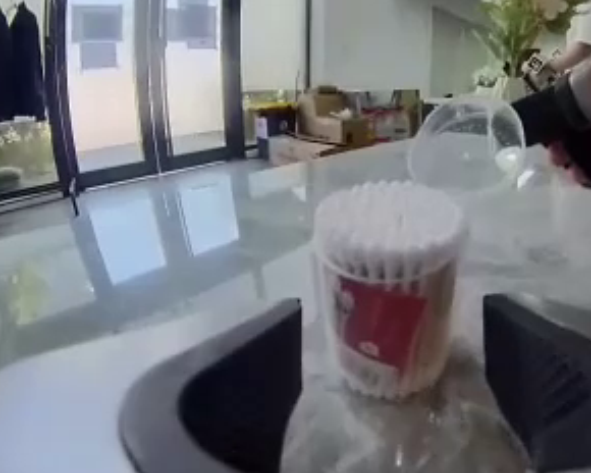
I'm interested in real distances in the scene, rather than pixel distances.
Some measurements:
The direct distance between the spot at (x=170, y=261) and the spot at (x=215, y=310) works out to 0.15 m.
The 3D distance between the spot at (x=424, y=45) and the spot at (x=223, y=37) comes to 3.24 m.
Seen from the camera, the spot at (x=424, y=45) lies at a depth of 3.92 m.
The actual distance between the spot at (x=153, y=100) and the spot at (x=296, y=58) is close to 1.61 m.
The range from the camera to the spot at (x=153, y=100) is 2.62 m.
